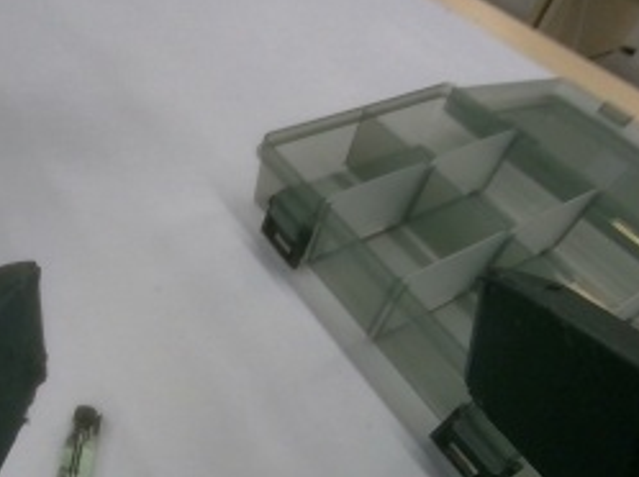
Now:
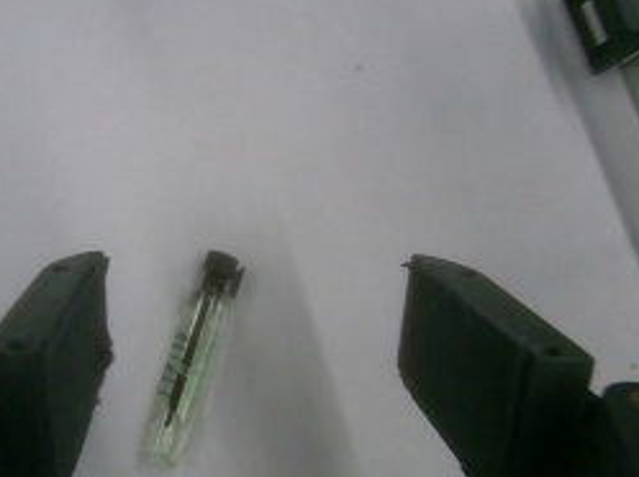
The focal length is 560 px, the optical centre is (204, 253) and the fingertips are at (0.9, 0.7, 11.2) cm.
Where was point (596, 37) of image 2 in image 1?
[285, 249]
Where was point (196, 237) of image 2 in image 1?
[67, 400]
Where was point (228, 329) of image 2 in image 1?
[97, 460]
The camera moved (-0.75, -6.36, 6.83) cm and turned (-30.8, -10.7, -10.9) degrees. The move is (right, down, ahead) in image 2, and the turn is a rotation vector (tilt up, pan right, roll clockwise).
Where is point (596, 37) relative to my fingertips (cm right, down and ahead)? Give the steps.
Match in image 1: (285, 249)
Lens distortion: small
Corrected for the turn = (285, 249) rotated by (30.8, 10.7, 10.9) degrees = (454, -62)
Parallax in x = 454 - 596 = -142 px
Pixels from centre = 454 - 204 = 250 px
Depth = (focal length · move right - pixels from centre · move ahead) / parallax = (560 · (-0.75) - 250 · 6.83) / (-142) = (-420 - 1707.5) / (-142) = -2127.5 / (-142) = 15.0 cm
Right of the camera ≈ 10.6 cm
Down from the camera ≈ -5.9 cm
Offset = (right, down, depth) - fingertips = (10.6, -5.9, 15.0) - (0.9, 0.7, 11.2) = (9.7, -6.6, 3.8) cm
Would the fingertips close on that exact spot? no
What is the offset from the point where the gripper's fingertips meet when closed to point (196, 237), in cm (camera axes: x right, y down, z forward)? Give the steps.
Match in image 1: (67, 400)
Lens distortion: small
Corrected for the turn = (67, 400) rotated by (30.8, 10.7, 10.9) degrees = (179, 74)
Parallax in y = 74 - 237 = -163 px
Pixels from centre = 74 - 253 = -179 px
Depth = (focal length · move down - pixels from centre · move ahead) / parallax = (560 · (-6.36) - (-179) · 6.83) / (-163) = (-3561.6 - (-1222.57)) / (-163) = -2339.03 / (-163) = 14.3 cm
Right of the camera = (x - centre x) · depth / focal length = (196 - 204) · 14.3 / 560 = -0.2 cm
Down from the camera = (y - centre y) · depth / focal length = (237 - 253) · 14.3 / 560 = -0.4 cm
Offset = (right, down, depth) - fingertips = (-0.2, -0.4, 14.3) - (0.9, 0.7, 11.2) = (-1.1, -1.1, 3.1) cm
Would the fingertips close on that exact spot? no
